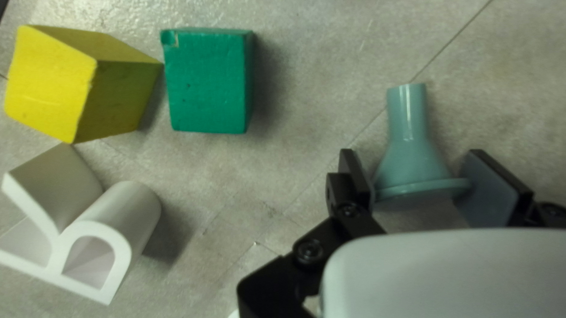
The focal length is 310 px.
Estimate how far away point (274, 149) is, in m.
0.171
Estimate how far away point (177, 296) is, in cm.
21.9
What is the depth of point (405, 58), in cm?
15.0
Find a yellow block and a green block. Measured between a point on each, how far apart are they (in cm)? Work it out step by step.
Yellow block: pixel (81, 76), depth ≈ 12.1 cm
Green block: pixel (209, 63), depth ≈ 12.2 cm
Gap across the image ≈ 4.9 cm
Depth gap = 12.2 − 12.1 = 0.1 cm
Straight-line distance = √(gap across the image² + depth gap²) = √(4.9² + 0.1²) = 4.9 cm
